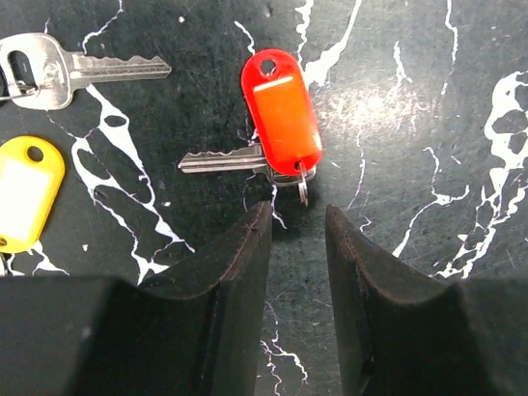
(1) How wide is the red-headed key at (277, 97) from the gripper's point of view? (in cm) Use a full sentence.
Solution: Measured across, the red-headed key at (277, 97) comes to 2.2 centimetres.
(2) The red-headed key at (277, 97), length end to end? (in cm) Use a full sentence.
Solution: The longest side of the red-headed key at (277, 97) is approximately 4.7 centimetres.
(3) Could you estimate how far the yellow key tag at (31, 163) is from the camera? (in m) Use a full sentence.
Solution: The yellow key tag at (31, 163) is at a depth of 0.135 metres.
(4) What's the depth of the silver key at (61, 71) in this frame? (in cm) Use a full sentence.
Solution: The camera sees the silver key at (61, 71) at a depth of 12.6 centimetres.
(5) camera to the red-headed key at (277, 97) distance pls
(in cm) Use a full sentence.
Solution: In camera coordinates, the red-headed key at (277, 97) has a depth of 13.6 centimetres.
